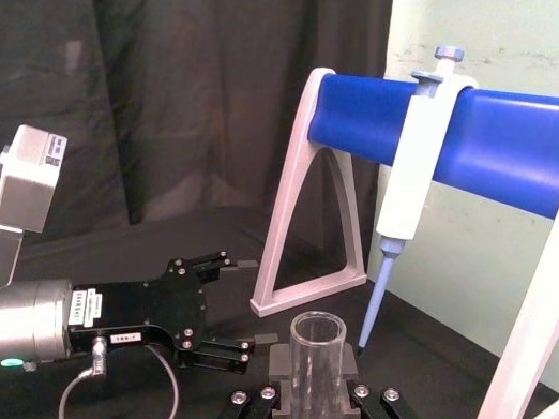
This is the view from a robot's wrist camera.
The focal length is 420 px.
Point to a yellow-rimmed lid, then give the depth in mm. I don't see any yellow-rimmed lid in this image.
Can you see a tube? Answer yes or no. Yes
